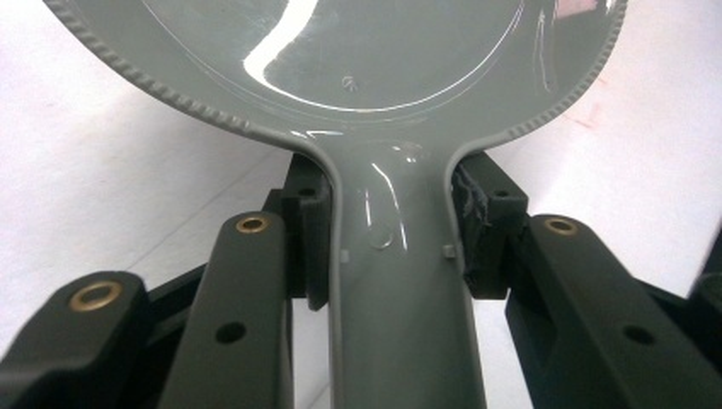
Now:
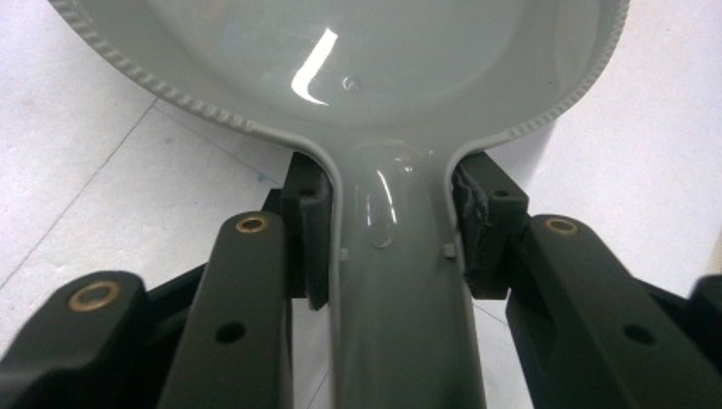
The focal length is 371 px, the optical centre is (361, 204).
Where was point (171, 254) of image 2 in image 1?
hidden
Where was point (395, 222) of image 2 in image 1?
moved
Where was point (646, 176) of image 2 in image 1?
[637, 222]
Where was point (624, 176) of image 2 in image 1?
[620, 219]
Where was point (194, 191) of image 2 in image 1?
hidden
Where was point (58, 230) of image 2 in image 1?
[244, 180]
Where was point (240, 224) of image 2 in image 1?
on the gripper
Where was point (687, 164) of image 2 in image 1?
[670, 220]
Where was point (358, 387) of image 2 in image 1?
moved
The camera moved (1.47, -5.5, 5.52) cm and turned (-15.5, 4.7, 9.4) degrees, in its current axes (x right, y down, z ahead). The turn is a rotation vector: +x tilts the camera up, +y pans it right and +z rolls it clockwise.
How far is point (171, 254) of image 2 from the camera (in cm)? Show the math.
Same point in image 1: hidden, so can't triangulate
Depth by eye ≈ 11.2 cm
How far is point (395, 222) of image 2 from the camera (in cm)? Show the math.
Same point in image 1: it moved, so can't triangulate
Depth by eye ≈ 9.1 cm
